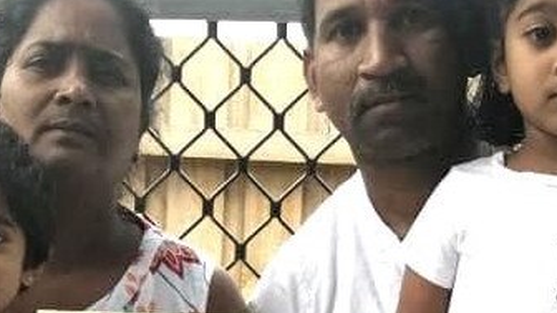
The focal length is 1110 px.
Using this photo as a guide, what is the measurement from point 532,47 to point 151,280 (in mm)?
316

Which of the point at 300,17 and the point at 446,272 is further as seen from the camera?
the point at 300,17

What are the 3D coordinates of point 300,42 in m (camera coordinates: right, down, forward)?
(0.02, -0.09, 0.92)

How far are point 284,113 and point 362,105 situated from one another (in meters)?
0.21

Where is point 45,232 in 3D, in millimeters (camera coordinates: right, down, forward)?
(-156, 51, 733)

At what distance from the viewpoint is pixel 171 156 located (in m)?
0.98

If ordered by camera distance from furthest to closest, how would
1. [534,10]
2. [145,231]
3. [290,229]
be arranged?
1. [290,229]
2. [145,231]
3. [534,10]

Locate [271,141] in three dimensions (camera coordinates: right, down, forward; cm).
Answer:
(-1, -1, 102)

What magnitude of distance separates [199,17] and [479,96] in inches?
9.5

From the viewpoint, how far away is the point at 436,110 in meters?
0.78

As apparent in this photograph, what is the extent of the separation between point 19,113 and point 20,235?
0.31 ft

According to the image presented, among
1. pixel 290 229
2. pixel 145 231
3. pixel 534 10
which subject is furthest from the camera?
pixel 290 229

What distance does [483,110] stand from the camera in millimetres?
788

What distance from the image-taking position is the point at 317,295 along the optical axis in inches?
31.9

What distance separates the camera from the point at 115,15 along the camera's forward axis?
0.79m

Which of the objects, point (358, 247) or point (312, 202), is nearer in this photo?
point (358, 247)

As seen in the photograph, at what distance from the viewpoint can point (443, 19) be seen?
0.78 metres

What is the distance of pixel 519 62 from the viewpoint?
70 cm

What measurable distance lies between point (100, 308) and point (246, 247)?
0.24 meters

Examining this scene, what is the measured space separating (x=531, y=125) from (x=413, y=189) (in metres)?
0.12

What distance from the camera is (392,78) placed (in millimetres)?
759

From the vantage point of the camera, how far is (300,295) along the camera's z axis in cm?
82
